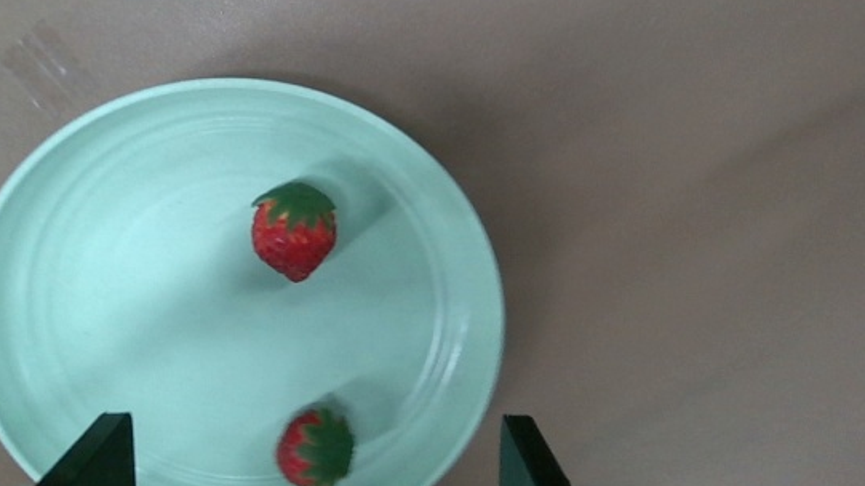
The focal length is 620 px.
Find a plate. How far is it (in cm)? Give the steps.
Location: (83, 267)
Edge pixels: (16, 171), (454, 463)
Size in pixels = sqrt((454 - 16)^2 + (463 - 171)^2) = 526 px
Physical size ≈ 19.6 cm
Depth = focal length * physical size / size in pixels = 620 * 19.6 / 526 = 23.1 cm
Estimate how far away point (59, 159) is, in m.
0.212
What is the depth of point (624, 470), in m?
0.287
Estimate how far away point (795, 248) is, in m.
0.263
